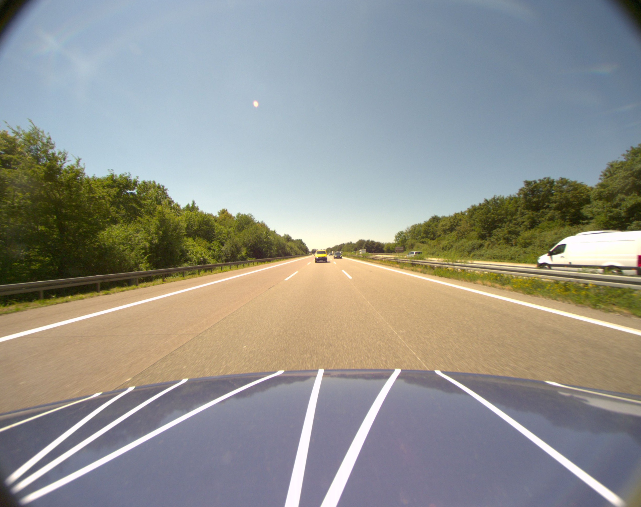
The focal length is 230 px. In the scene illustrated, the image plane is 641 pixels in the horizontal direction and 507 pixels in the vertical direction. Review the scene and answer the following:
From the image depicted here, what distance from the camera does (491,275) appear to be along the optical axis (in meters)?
10.7

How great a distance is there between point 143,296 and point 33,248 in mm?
7278

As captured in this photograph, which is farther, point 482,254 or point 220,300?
point 482,254

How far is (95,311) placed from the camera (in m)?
7.09

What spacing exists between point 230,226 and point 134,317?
57976 millimetres

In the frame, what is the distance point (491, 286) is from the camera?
9.60 m

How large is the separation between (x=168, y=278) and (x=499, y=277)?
20.7 metres

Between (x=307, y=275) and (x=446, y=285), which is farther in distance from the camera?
(x=307, y=275)

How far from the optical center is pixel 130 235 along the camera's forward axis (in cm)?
1737

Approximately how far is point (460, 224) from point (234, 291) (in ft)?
224

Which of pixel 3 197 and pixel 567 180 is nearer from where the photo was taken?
pixel 3 197

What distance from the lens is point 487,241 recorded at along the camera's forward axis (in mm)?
45455

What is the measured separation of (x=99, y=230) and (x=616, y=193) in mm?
47713

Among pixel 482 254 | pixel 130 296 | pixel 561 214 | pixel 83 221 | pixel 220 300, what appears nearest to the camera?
pixel 220 300

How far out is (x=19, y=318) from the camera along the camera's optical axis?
6.53 metres

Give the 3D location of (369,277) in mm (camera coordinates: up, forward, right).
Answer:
(-1489, 14010, 3008)

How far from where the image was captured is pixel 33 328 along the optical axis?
5.50 metres

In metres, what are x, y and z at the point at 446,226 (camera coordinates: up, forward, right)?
(7.62, 64.96, 36.13)

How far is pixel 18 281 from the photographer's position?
1005cm

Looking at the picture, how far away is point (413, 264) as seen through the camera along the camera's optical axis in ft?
67.4

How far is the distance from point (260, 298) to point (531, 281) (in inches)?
421

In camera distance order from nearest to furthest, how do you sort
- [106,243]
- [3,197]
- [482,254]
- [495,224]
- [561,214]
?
[3,197] < [106,243] < [561,214] < [482,254] < [495,224]

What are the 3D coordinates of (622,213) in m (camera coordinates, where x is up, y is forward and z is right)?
(4.24, 24.18, 32.42)
